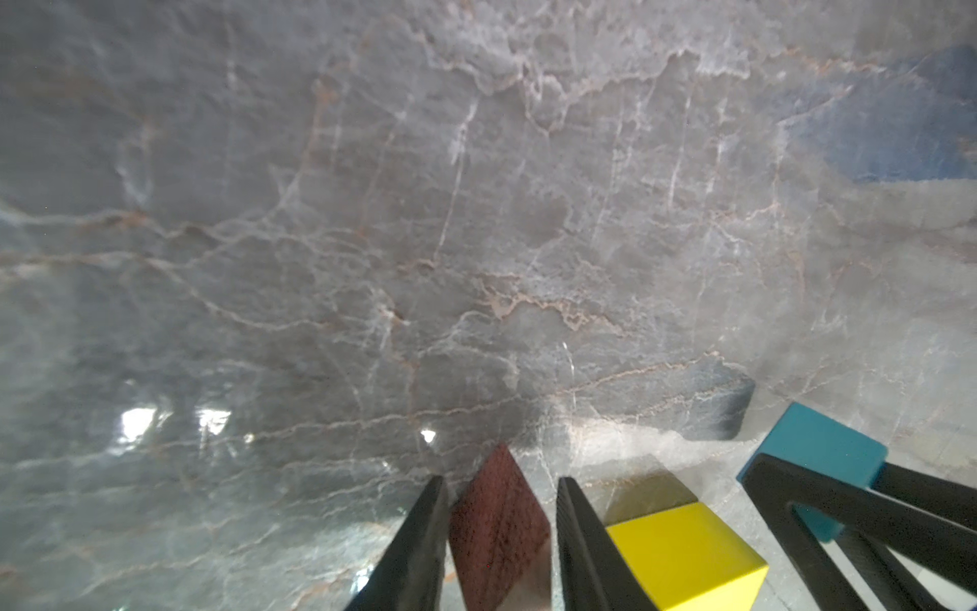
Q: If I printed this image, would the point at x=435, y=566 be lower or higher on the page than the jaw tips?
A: Lower
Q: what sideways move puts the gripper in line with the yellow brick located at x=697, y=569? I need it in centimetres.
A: Right 6.7 centimetres
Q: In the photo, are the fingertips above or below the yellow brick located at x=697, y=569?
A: Above
